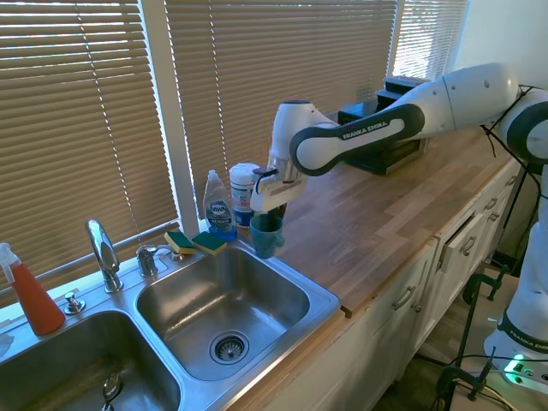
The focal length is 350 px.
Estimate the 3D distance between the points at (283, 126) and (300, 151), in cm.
11.5
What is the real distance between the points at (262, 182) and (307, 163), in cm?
14.1
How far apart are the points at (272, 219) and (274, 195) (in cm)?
10.0
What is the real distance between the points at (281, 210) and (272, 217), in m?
0.029
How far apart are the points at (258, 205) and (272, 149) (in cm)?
13.8
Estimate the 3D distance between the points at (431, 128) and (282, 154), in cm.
31.8
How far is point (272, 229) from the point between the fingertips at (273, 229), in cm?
1.0
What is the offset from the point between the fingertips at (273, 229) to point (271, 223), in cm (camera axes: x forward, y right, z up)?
-1.6, -0.7, 1.7
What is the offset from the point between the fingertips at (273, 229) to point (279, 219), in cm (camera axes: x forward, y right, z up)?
-2.1, 1.6, 2.9
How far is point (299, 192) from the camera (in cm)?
92.7
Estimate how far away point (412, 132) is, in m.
0.635
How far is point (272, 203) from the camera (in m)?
0.836
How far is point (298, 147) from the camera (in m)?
0.695
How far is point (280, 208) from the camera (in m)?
0.894
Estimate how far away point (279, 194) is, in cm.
84.7
